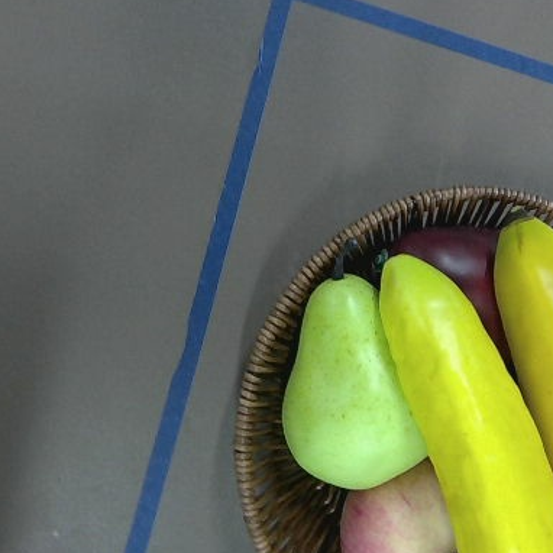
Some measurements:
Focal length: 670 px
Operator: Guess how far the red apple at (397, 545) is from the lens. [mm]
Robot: Approx. 275 mm
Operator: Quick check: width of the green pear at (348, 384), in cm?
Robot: Approx. 5.2 cm
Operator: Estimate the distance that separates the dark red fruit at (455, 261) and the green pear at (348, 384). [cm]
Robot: Approx. 7.4 cm
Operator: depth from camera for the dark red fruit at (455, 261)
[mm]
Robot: Approx. 297 mm
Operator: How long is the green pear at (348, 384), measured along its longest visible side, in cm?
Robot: Approx. 8.4 cm
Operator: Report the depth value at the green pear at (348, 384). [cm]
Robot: Approx. 27.6 cm
